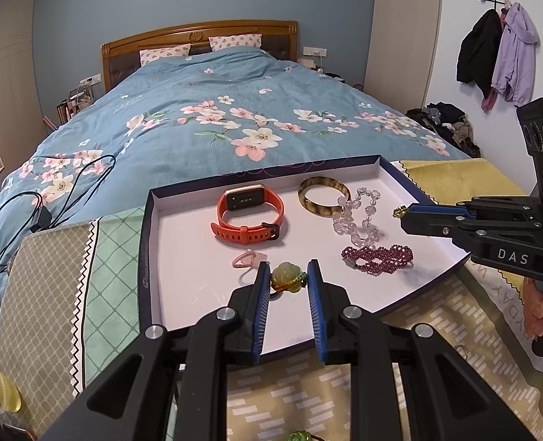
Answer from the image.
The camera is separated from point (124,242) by 22 cm.
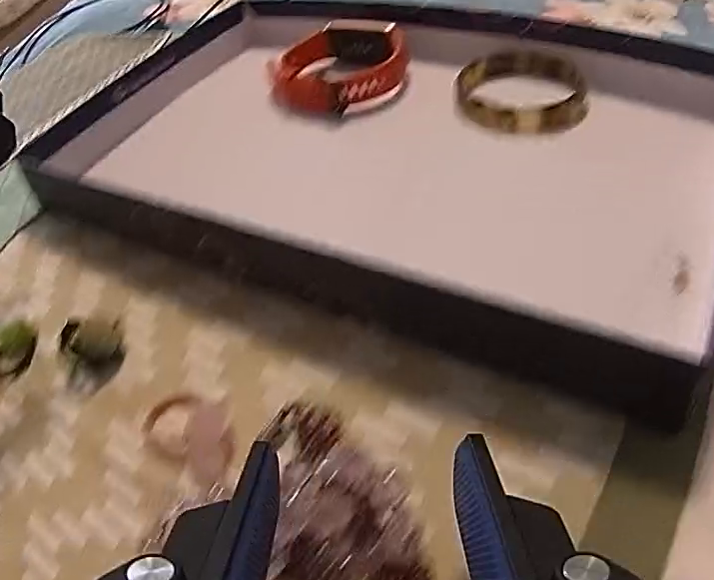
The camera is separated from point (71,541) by 15 cm.
